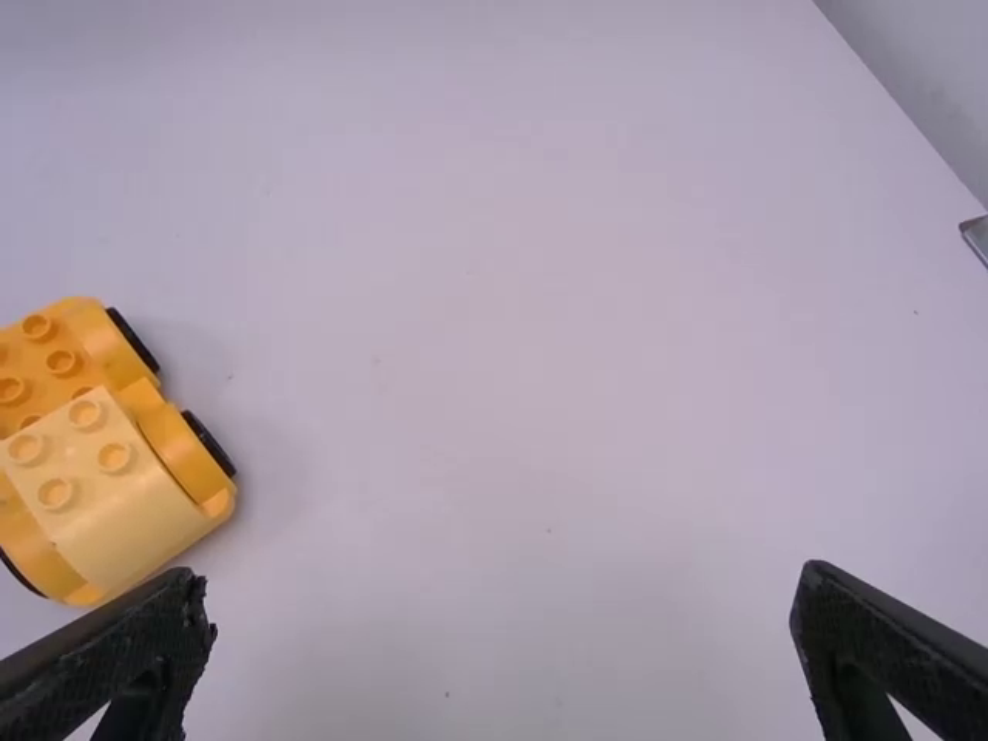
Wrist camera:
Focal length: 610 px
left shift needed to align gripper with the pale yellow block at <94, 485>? yes
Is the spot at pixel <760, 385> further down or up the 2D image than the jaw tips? up
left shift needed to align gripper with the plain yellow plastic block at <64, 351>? yes
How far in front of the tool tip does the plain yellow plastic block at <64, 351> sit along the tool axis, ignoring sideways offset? 10.5 cm
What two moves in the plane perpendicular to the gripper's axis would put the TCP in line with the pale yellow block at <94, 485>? left 11.1 cm, down 2.6 cm
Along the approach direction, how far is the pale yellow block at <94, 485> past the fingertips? 6.5 cm
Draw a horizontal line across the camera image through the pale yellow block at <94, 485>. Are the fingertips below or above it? below
